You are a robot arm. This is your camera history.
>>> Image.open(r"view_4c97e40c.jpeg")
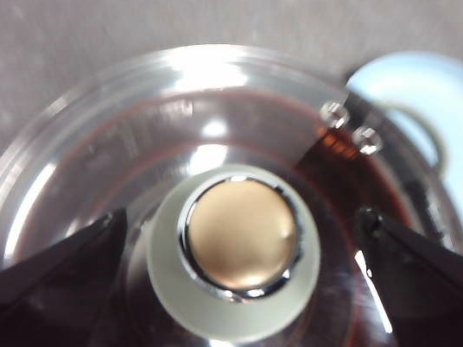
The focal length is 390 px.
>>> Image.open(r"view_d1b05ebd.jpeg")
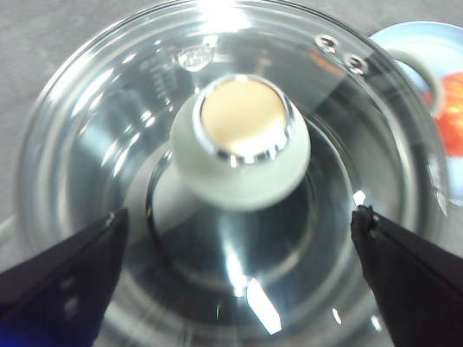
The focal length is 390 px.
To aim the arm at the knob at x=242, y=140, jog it 0 millimetres to the right and 12 millimetres up.
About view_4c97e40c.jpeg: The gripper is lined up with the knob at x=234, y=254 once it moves 3 millimetres to the left and 14 millimetres down.
